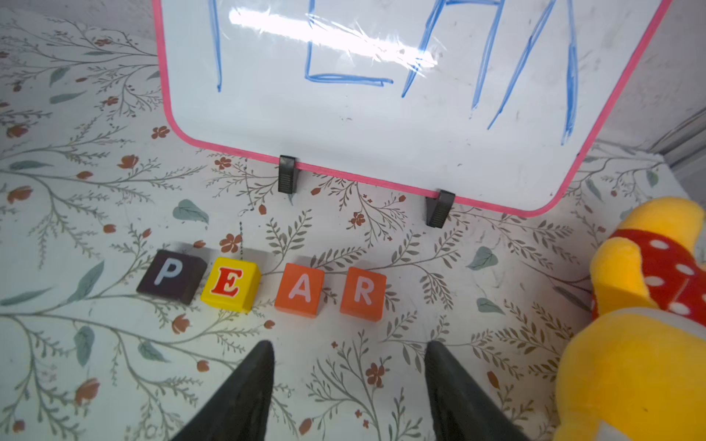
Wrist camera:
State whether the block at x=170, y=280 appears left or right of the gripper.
To center on the block at x=170, y=280, the arm must translate left.

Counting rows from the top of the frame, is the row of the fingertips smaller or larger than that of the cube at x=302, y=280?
The row number is larger for the fingertips.

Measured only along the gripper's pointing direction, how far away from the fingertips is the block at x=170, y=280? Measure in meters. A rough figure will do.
Only counting the approach direction, the block at x=170, y=280 is forward of the fingertip plane by 0.07 m.

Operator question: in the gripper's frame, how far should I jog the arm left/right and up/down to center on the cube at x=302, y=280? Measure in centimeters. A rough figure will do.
The sideways and vertical offset from the gripper's axis to the cube at x=302, y=280 is 4 cm left and 3 cm down.

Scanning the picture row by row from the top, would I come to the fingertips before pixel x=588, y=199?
No.

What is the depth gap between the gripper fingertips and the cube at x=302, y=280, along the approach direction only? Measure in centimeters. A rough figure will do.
Ignoring sideways offset, the cube at x=302, y=280 is ahead of the fingertips along the gripper's axis by 8 cm.

